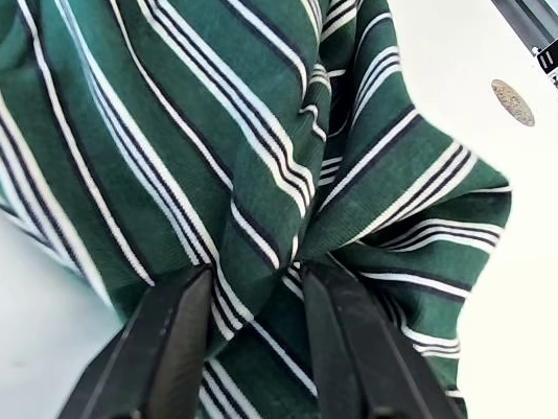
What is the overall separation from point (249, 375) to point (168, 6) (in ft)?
0.417

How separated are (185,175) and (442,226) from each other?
0.083 metres

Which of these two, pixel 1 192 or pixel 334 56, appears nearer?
pixel 1 192

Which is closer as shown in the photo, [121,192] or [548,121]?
[121,192]

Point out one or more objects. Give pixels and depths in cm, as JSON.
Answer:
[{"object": "small grey disc", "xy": [514, 100], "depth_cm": 29.4}]

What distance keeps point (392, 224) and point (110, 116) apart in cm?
9.7

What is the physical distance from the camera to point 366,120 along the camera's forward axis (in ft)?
0.368

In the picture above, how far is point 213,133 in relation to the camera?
0.354 ft

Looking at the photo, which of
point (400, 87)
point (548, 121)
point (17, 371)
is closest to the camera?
point (17, 371)

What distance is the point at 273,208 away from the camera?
3.70 inches

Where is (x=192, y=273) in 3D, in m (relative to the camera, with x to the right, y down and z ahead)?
(-0.023, 0.017, 0.082)

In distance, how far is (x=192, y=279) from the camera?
0.079 meters

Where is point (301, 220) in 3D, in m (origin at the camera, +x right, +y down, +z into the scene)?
(0.007, 0.004, 0.096)

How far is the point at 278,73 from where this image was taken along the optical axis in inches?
4.11

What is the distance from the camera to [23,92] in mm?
99

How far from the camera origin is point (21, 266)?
0.290ft

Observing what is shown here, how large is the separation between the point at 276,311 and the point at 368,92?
0.083 metres

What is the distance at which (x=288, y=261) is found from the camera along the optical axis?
9.0 centimetres
